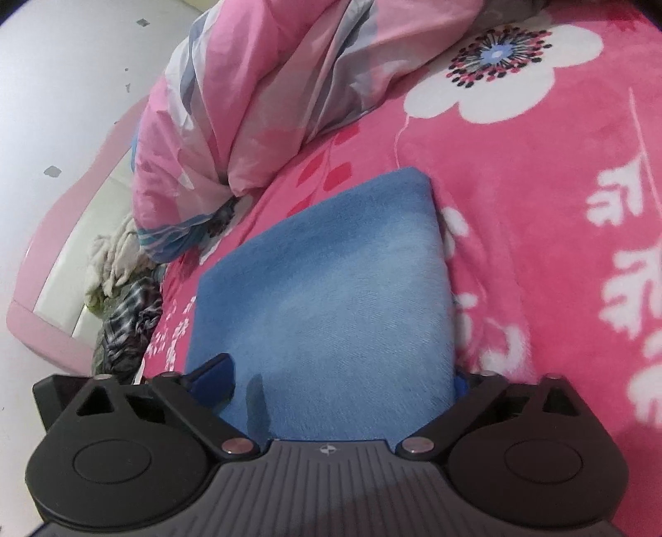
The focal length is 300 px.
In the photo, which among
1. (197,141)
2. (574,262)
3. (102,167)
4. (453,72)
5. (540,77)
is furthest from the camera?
(102,167)

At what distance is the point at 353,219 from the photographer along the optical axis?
19.4 cm

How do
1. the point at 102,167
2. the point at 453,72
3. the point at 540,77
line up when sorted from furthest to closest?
1. the point at 102,167
2. the point at 453,72
3. the point at 540,77

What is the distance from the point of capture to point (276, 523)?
1.43 inches

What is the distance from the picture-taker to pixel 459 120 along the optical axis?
22.8 cm

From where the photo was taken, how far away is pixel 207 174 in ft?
1.564

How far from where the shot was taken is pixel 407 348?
0.127m

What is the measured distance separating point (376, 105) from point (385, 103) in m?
0.017

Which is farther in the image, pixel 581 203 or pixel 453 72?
pixel 453 72

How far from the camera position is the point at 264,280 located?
0.225 metres

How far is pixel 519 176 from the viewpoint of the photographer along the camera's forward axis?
0.501 ft

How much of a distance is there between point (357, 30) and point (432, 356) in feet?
1.282

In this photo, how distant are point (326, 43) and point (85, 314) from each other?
1.129 metres

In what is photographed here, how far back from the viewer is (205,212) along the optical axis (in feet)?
1.861

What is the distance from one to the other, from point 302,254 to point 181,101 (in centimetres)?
35.1

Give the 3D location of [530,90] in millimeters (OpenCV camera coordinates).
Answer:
(163, -156, 172)

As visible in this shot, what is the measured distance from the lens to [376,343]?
0.138 m

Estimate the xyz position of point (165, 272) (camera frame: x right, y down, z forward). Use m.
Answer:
(-0.507, -0.038, 0.874)

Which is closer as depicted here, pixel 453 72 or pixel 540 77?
pixel 540 77

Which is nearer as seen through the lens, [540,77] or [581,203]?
[581,203]

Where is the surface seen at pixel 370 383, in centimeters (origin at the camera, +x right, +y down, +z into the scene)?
(1.8, 4.3, 13.0)

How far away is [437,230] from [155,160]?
1.611 ft

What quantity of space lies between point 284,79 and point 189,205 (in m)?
0.296
